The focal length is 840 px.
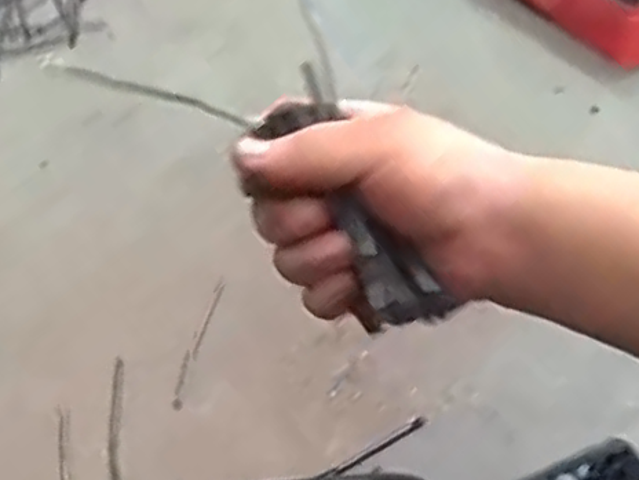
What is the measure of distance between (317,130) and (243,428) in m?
0.25

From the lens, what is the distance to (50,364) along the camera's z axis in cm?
56.9

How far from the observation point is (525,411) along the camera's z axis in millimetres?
497

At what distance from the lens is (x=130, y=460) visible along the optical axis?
20.11 inches

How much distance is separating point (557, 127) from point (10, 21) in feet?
1.79

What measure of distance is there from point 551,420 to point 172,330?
0.813 feet

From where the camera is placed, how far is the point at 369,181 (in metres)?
0.32

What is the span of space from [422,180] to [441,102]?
39.7 centimetres

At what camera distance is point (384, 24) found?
77.1cm

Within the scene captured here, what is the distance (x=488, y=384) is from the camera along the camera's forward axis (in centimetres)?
50.2

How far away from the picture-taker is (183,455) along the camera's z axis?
50.9 centimetres

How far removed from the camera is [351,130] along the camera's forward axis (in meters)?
0.33

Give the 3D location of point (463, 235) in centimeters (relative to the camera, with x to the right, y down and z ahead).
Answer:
(5.8, -0.2, 32.6)

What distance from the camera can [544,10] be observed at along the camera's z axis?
2.461ft

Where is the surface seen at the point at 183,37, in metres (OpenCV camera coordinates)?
(-0.125, -0.192, 0.804)

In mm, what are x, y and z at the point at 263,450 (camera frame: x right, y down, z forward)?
(-31, 124, 506)
